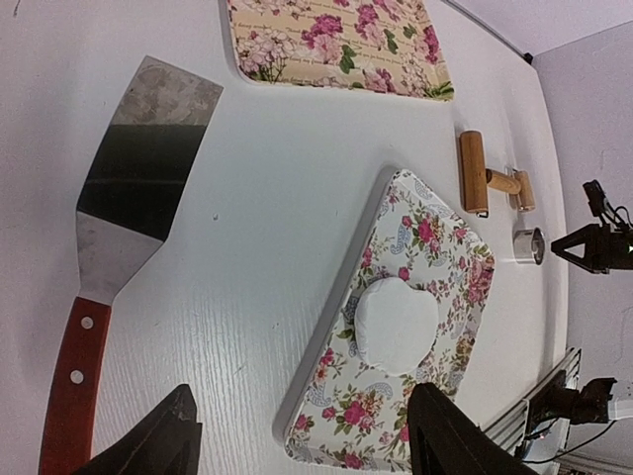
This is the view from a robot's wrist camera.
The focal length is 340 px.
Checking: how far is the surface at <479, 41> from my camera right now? 49.1cm
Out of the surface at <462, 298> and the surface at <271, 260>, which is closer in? The surface at <271, 260>
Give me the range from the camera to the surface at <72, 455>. 10.6cm
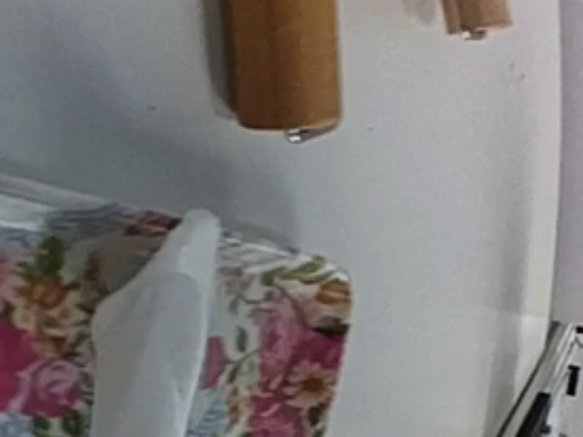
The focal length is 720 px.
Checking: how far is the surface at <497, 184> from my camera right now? 44.0cm
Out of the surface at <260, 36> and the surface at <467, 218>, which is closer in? The surface at <260, 36>
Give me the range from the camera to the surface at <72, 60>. 15.1cm
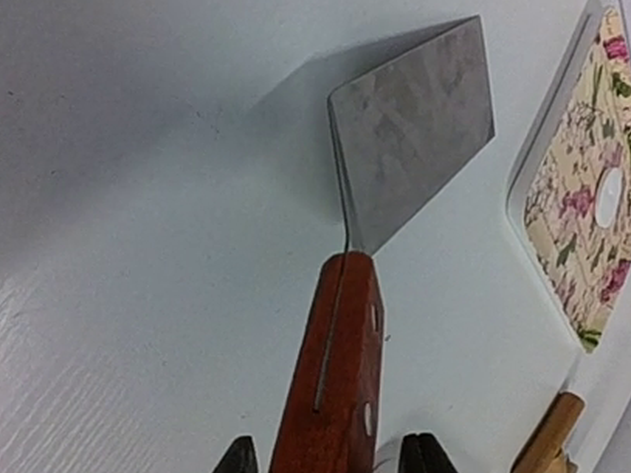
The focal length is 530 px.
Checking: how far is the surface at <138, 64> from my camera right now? 15.4cm
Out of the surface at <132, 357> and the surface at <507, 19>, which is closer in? The surface at <132, 357>
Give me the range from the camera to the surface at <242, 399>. 21.8cm
